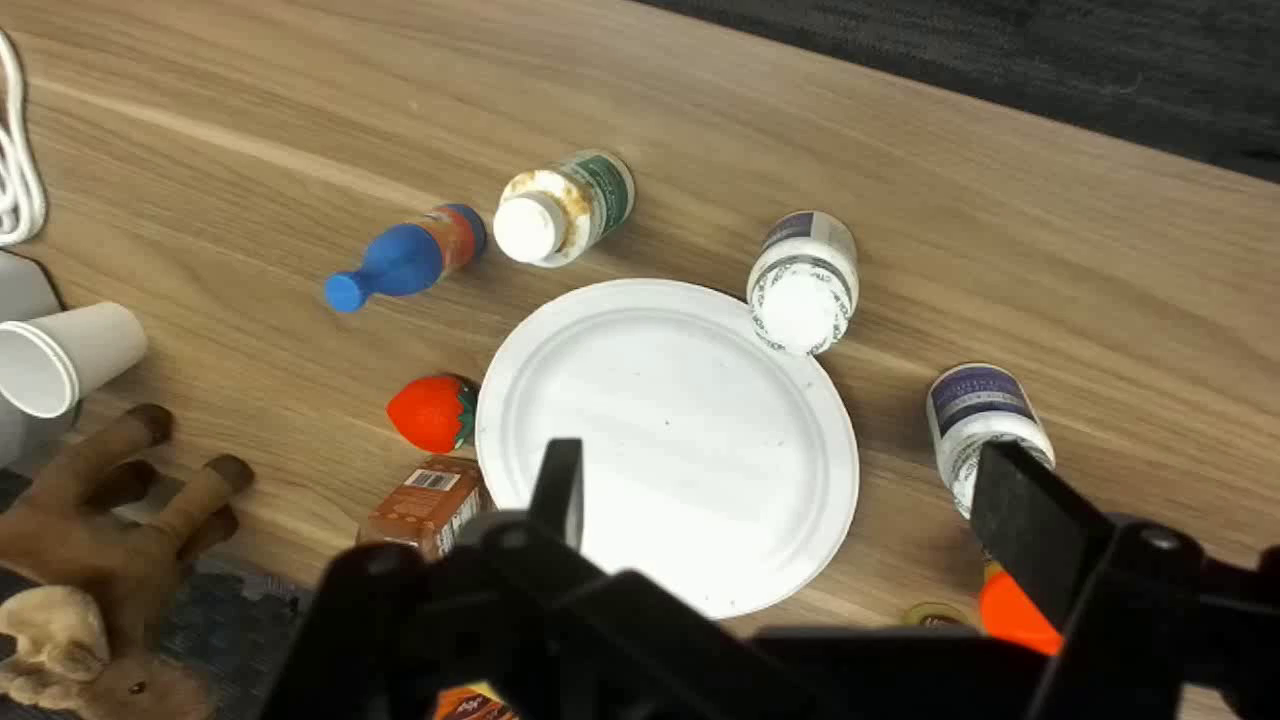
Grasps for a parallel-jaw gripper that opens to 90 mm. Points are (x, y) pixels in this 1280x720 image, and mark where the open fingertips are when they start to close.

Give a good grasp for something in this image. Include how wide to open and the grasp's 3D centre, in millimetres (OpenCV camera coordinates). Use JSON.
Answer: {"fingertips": [[519, 146], [596, 273]], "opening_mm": 62, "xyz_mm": [-37, -66, 316]}

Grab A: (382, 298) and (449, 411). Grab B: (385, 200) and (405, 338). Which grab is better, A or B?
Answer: B

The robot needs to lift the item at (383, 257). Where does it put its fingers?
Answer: [[365, 228], [411, 308]]

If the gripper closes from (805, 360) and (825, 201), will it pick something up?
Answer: Yes

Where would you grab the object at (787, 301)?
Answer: [[727, 270], [877, 296]]

